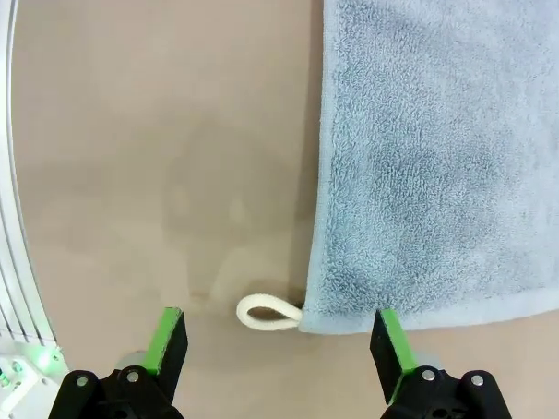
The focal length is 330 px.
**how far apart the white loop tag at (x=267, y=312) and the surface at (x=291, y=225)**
1.8 in.

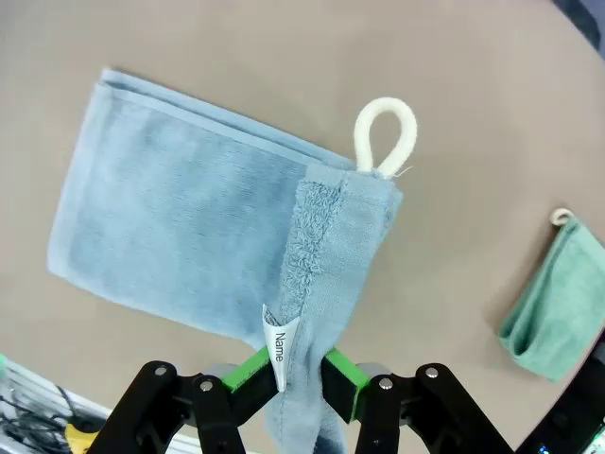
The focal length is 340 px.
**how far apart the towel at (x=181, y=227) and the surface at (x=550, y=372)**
17.6 in.

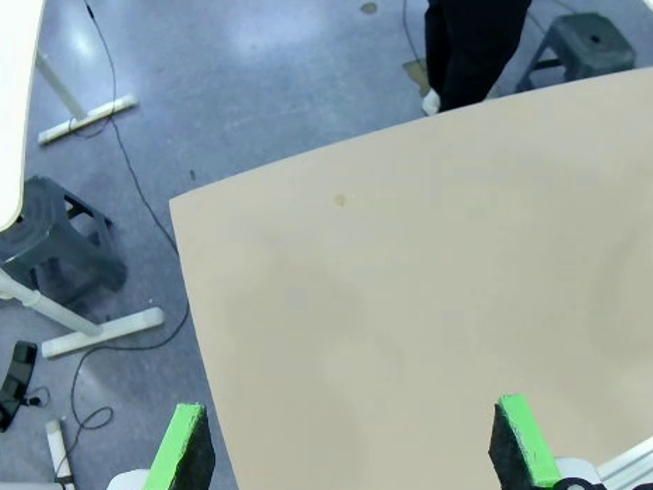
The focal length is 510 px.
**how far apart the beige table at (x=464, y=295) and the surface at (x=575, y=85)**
18.7 in.

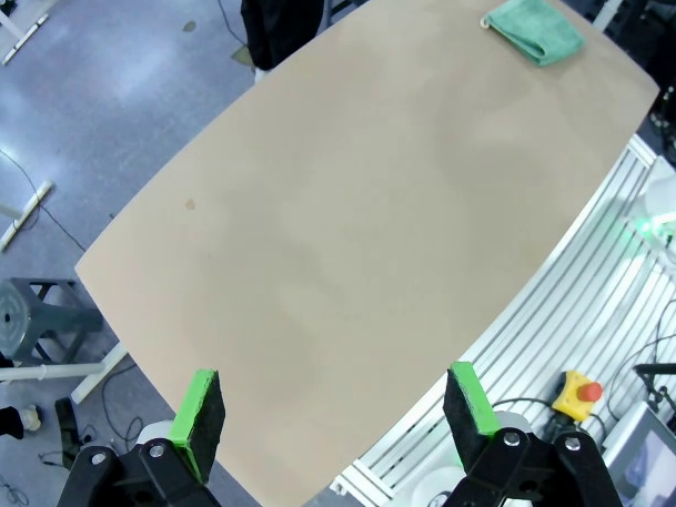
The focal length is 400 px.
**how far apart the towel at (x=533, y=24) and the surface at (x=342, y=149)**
19.9 in.

